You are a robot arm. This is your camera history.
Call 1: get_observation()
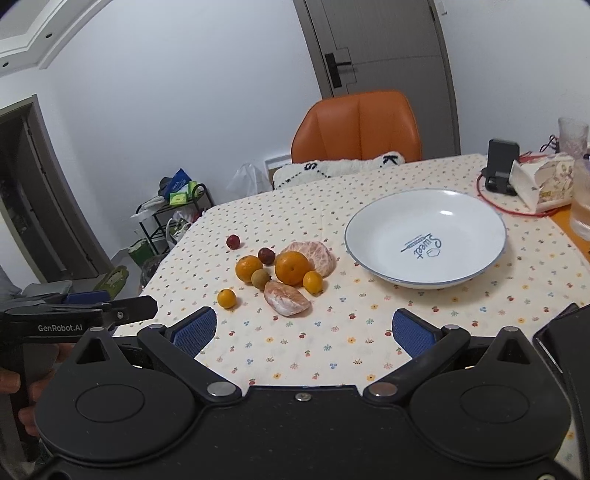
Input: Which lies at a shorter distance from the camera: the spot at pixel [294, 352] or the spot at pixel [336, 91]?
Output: Going with the spot at pixel [294, 352].
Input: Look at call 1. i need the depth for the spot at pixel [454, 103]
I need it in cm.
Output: Maybe 146.6 cm.
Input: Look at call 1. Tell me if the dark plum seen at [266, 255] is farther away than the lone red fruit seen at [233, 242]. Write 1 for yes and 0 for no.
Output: 0
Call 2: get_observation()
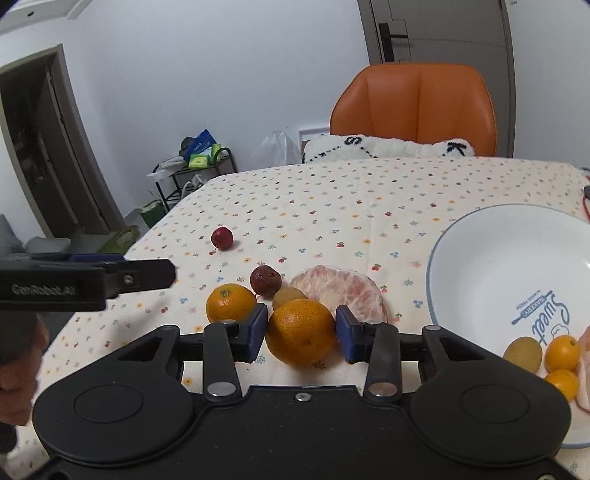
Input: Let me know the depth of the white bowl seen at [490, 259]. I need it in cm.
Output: Maybe 18.4 cm.
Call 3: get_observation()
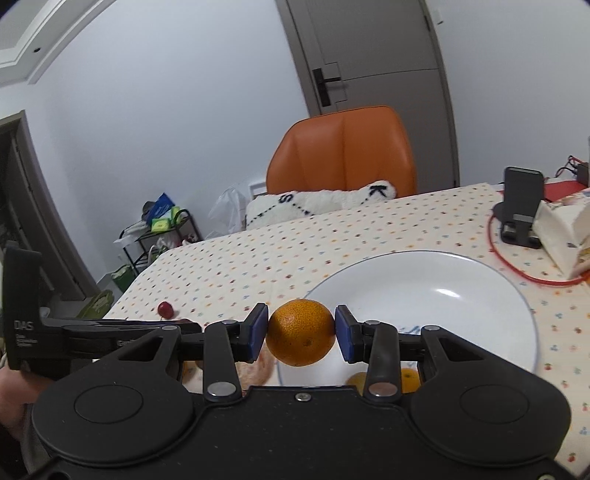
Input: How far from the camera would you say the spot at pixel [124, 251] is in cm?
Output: I'd say 186.2 cm.
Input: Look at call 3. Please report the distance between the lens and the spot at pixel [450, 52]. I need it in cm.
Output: It's 110.2 cm away.
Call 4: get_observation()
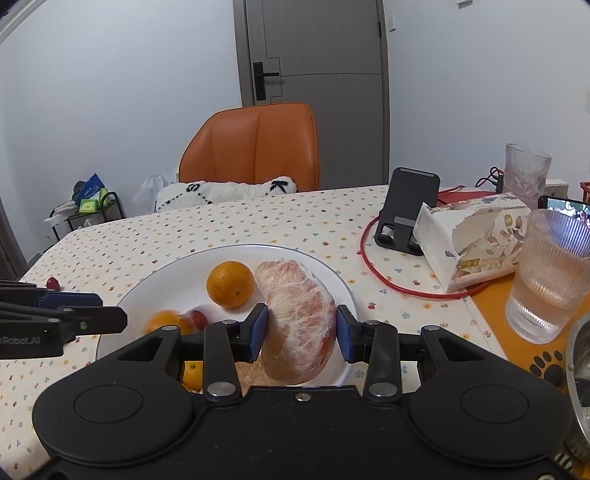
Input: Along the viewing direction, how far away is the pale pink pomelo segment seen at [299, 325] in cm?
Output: Around 12.7 cm.
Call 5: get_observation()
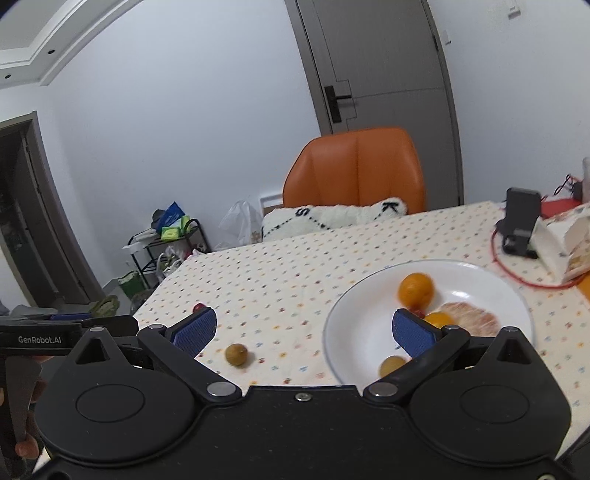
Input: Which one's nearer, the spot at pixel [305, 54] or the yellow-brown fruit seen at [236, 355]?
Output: It looks like the yellow-brown fruit seen at [236, 355] is nearer.
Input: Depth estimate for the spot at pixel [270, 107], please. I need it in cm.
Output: Maybe 156.9 cm.
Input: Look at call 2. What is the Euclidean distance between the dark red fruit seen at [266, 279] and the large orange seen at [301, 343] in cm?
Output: The distance is about 9.5 cm.
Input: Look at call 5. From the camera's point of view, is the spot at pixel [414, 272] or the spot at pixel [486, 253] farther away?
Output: Farther: the spot at pixel [486, 253]
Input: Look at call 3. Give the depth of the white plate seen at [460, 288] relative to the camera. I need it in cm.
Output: Its depth is about 22.6 cm.
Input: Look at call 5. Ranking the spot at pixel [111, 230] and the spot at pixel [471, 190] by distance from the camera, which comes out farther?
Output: It would be the spot at pixel [111, 230].
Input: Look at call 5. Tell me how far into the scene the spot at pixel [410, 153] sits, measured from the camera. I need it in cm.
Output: Looks like 68.0 cm.
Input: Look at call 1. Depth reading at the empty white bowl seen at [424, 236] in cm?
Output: It's about 35.0 cm away.
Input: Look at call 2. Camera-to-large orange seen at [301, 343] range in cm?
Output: 12.7 cm or so.
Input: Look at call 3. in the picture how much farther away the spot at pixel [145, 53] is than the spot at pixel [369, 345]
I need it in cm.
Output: Approximately 122.7 cm.
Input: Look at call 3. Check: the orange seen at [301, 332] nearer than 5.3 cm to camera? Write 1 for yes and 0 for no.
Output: 0
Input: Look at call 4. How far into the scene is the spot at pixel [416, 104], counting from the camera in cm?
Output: Around 117.1 cm.
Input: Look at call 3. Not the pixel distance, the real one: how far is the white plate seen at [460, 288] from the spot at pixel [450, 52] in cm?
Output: I'd say 157.6 cm.
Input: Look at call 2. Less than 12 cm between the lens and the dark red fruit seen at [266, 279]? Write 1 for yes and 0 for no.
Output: 0
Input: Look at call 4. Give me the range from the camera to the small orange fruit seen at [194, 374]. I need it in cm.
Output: Approximately 15.7 cm.
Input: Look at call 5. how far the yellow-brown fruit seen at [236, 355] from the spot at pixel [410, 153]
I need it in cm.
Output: Approximately 65.4 cm.
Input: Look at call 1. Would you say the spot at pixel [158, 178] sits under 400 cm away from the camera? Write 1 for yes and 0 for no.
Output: 1
